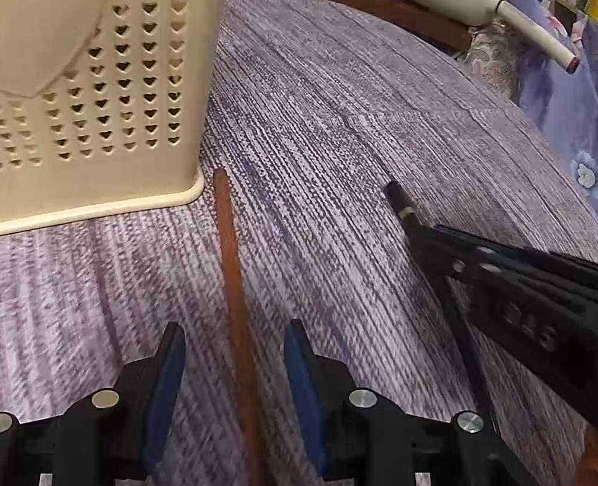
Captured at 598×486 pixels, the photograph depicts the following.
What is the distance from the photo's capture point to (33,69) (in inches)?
3.11

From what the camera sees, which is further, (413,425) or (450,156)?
(450,156)

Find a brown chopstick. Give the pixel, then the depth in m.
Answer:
(234, 289), 0.141 m

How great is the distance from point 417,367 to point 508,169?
0.208 m

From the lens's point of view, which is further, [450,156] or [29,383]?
[450,156]

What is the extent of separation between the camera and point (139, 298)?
0.424ft

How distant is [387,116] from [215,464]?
0.242 m

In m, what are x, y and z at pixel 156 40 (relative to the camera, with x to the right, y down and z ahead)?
(-0.042, -0.063, 0.093)

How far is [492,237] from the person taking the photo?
209 millimetres

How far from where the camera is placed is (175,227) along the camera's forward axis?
0.152 m

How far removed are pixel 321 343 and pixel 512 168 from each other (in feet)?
0.791

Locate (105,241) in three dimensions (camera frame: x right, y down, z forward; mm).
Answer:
(-82, -1, 139)

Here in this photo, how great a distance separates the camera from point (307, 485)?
0.348ft

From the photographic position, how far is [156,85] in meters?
0.108

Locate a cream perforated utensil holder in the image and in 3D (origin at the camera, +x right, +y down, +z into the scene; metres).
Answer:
[38, 40], at (-0.072, -0.059, 0.072)

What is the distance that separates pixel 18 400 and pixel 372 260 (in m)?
0.161

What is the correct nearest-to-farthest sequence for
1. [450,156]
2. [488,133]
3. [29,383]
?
1. [29,383]
2. [450,156]
3. [488,133]

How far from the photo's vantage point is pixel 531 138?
0.332 meters

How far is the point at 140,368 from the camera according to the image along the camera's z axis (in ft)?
0.291

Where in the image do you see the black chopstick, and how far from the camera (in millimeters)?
(398, 198), 197 millimeters
